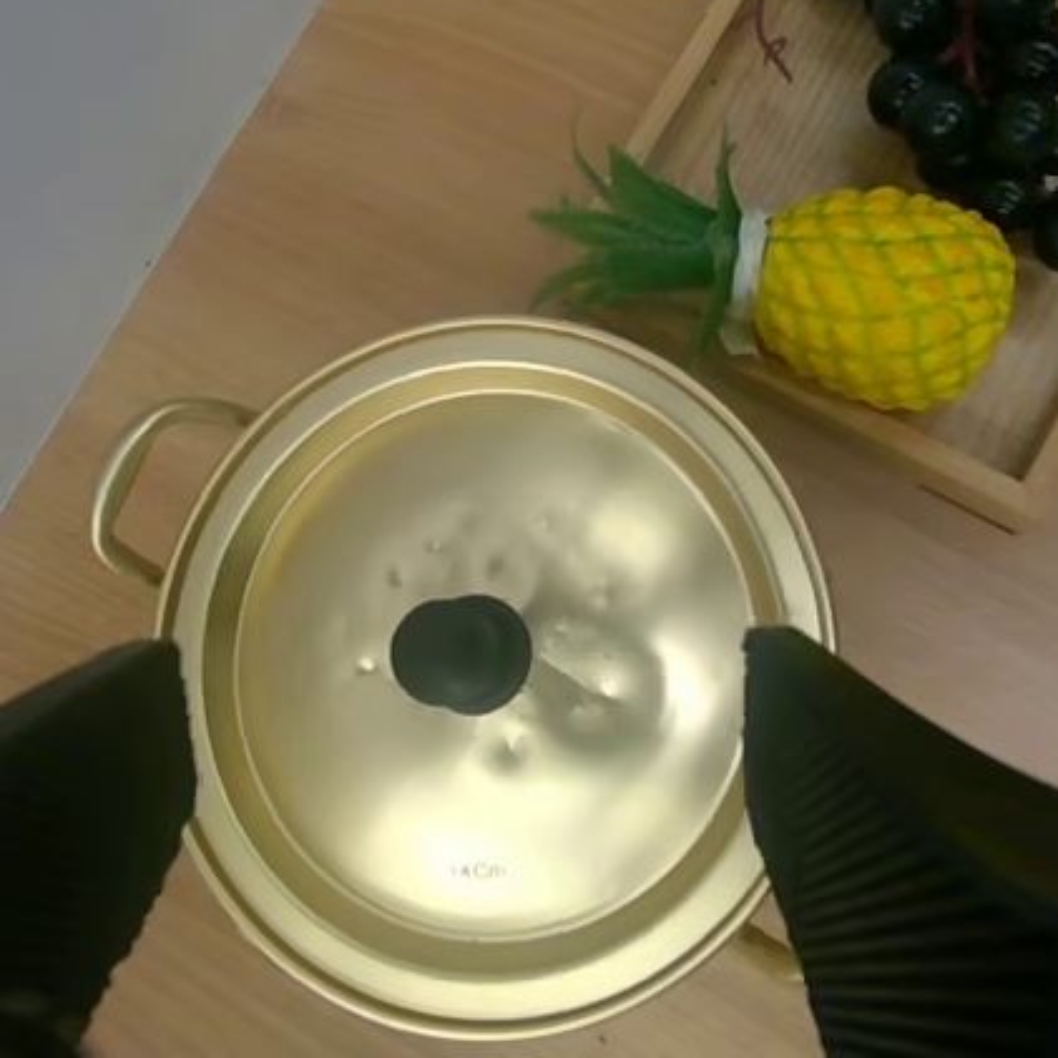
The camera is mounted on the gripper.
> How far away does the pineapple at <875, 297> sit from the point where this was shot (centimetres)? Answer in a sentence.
Seen from the camera, the pineapple at <875, 297> lies at a depth of 24.5 cm.
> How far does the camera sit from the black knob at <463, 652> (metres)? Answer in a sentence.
The depth of the black knob at <463, 652> is 0.213 m.
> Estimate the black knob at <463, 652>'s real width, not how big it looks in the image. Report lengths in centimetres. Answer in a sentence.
The black knob at <463, 652> has a width of 3.3 cm.
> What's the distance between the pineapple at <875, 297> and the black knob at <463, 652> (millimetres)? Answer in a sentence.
The distance of the pineapple at <875, 297> from the black knob at <463, 652> is about 133 mm.
